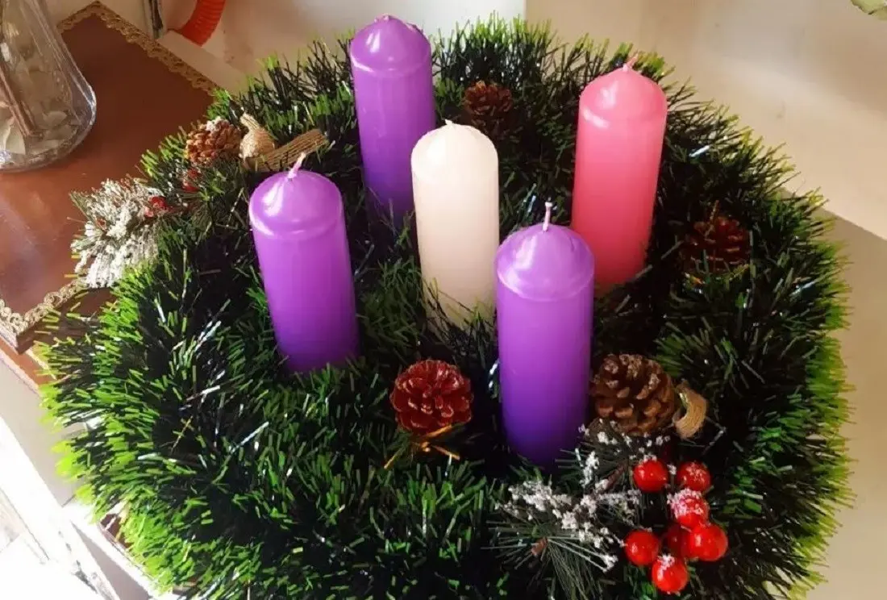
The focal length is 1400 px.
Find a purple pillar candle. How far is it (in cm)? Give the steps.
Location: (543, 338)
Edge pixels: (543, 464), (546, 205)
Size in the image = √((546 − 543)² + (464 − 205)²) = 259 px
Actual size ≈ 15.4 cm
Distance from the camera = focal length × actual size ÷ size in the image = 1400 × 15.4 ÷ 259 = 83.2 cm
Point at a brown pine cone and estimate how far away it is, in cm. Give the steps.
Location: (431, 397)
Edge pixels: (391, 403), (470, 390)
Size in the image = √((470 − 391)² + (403 − 390)²) = 80 px
Actual size ≈ 5.0 cm
Distance from the camera = focal length × actual size ÷ size in the image = 1400 × 5.0 ÷ 80 = 87.5 cm
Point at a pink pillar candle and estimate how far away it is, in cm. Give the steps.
Location: (618, 171)
Edge pixels: (610, 287), (626, 64)
Size in the image = √((626 − 610)² + (287 − 64)²) = 224 px
Actual size ≈ 14.5 cm
Distance from the camera = focal length × actual size ÷ size in the image = 1400 × 14.5 ÷ 224 = 90.6 cm
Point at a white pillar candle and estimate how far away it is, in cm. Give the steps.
Location: (458, 218)
Edge pixels: (451, 123), (463, 324)
Size in the image = √((463 − 451)² + (324 − 123)²) = 201 px
Actual size ≈ 12.9 cm
Distance from the camera = focal length × actual size ÷ size in the image = 1400 × 12.9 ÷ 201 = 89.9 cm
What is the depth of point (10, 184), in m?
1.21
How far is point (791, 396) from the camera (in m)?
0.86
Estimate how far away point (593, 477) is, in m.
0.83
